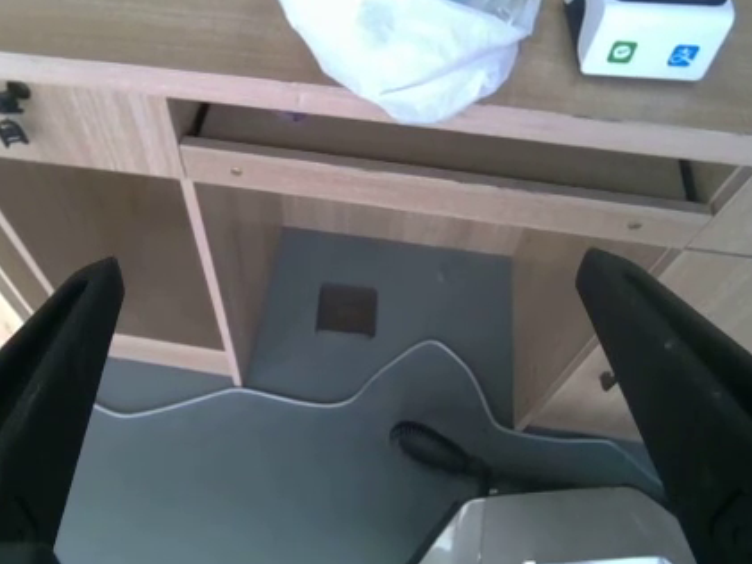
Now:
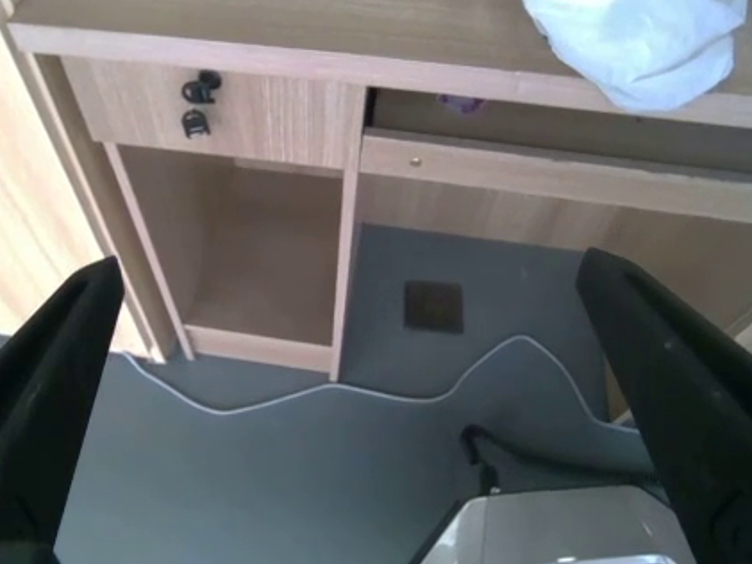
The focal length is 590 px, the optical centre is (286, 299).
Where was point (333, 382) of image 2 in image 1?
[237, 387]
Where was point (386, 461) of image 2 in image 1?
[283, 465]
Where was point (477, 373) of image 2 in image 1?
[383, 378]
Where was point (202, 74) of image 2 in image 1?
[9, 84]
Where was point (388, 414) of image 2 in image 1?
[289, 419]
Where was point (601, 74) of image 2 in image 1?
[352, 86]
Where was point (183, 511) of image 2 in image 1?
[75, 513]
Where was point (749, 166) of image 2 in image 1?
[563, 177]
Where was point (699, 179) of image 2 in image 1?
[510, 189]
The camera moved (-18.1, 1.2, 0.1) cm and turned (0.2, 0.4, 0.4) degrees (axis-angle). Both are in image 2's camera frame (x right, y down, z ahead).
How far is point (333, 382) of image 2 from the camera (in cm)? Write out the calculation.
Same point in image 1: (237, 387)
Lens distortion: small
Corrected for the turn = (237, 387) rotated by (-0.2, -0.4, -0.4) degrees = (233, 390)
Shift in x = 233 − 333 = -100 px
Pixels from centre = 233 − 286 = -53 px
Depth = (focal length × move right − pixels from centre × move ahead) / shift = (590 × (-18.1) − (-53) × 0.1) / (-100) = (-10679 − (-5.3)) / (-100) = -10673.7 / (-100) = 106.7 cm
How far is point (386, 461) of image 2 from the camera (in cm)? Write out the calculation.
Same point in image 1: (283, 465)
Lens distortion: small
Corrected for the turn = (283, 465) rotated by (-0.2, -0.4, -0.4) degrees = (280, 467)
Shift in x = 280 − 386 = -106 px
Pixels from centre = 280 − 286 = -6 px
Depth = (focal length × move right − pixels from centre × move ahead) / shift = (590 × (-18.1) − (-6) × 0.1) / (-106) = (-10679 − (-0.6)) / (-106) = -10678.4 / (-106) = 100.7 cm
